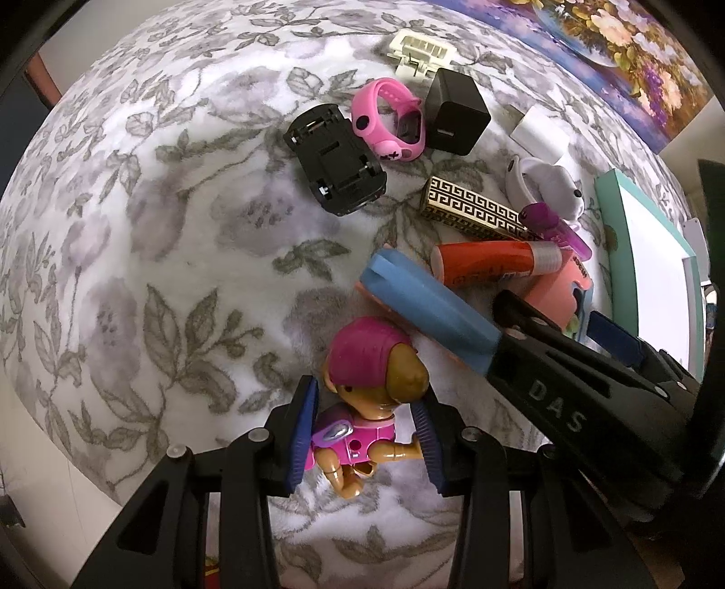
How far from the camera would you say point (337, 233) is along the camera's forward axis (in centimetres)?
13.8

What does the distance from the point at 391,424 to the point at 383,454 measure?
0.042 feet

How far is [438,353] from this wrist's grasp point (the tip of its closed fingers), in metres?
0.042

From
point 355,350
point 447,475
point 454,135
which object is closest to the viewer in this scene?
point 447,475

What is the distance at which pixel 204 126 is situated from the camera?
13.8 cm

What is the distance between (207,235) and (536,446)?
0.229 meters

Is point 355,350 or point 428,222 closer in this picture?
point 355,350

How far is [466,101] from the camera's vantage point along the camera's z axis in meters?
0.116

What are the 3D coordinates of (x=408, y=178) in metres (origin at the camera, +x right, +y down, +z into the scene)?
(0.027, -0.077, 0.147)

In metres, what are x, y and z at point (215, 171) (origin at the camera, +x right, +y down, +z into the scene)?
(-0.087, -0.083, 0.135)

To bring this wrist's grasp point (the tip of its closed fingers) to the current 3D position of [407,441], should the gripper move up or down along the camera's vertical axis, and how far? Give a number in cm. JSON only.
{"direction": "down", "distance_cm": 3.0}

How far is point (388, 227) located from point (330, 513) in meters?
0.155

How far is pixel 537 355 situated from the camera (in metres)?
0.072

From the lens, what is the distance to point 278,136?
0.142 m

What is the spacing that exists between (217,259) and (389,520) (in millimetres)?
167

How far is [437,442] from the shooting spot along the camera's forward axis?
0.239 feet

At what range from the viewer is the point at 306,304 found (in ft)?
0.431

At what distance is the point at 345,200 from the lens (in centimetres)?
11.8

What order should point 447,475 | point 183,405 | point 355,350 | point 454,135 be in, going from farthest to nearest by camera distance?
point 454,135 → point 183,405 → point 355,350 → point 447,475

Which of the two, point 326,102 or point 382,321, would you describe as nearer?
point 382,321

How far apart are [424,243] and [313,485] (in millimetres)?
138

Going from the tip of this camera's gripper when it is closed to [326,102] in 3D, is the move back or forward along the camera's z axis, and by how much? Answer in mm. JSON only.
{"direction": "forward", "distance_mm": 19}

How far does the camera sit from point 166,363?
11.9cm

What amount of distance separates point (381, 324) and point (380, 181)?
0.063 m

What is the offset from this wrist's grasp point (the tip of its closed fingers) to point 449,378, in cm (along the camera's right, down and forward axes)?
(4.5, 0.0, 0.3)

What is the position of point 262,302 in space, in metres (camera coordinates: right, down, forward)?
(-0.048, -0.004, 0.129)
